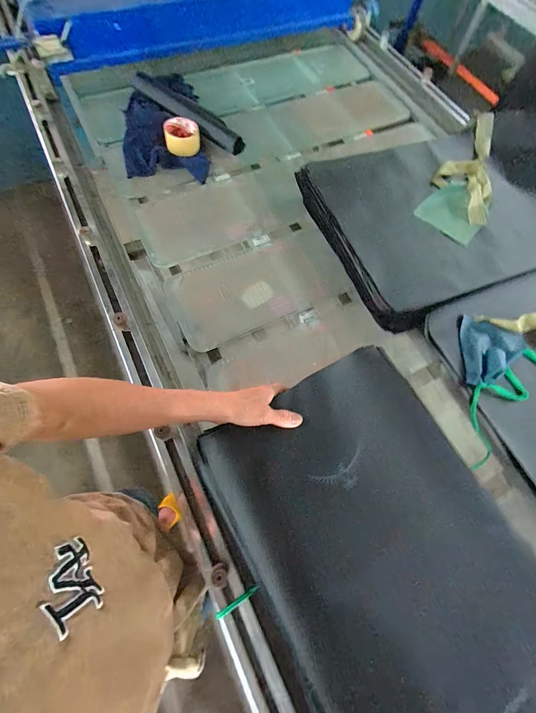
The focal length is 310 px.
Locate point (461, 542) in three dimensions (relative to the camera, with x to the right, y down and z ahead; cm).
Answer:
(26.1, 25.1, 42.4)

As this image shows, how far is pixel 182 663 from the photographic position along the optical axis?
0.447 metres

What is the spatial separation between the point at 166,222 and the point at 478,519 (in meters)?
0.796

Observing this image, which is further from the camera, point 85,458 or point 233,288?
point 85,458

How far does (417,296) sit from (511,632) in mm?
501

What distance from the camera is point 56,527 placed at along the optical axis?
0.868 ft

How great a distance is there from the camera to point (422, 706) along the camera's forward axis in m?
0.371

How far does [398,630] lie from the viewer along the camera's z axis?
0.410 metres

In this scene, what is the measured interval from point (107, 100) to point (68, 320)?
2.937 ft

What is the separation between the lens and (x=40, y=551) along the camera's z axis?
0.768 ft

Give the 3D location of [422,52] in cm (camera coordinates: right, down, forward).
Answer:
(74.1, -146.7, 150.9)

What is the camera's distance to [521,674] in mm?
362

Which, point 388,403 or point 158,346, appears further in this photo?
point 158,346

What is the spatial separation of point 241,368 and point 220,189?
457 mm

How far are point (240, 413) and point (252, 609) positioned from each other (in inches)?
11.27

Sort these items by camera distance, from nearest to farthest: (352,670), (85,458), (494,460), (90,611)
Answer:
(90,611) < (352,670) < (494,460) < (85,458)

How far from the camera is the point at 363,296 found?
2.114 ft

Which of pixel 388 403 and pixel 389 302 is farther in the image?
pixel 389 302

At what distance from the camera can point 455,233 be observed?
0.677 m

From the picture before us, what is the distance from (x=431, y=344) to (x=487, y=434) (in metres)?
0.191

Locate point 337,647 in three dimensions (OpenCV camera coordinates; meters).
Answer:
(0.093, 0.386, 0.417)

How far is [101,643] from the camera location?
9.05 inches

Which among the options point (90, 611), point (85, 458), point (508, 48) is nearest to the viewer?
point (90, 611)
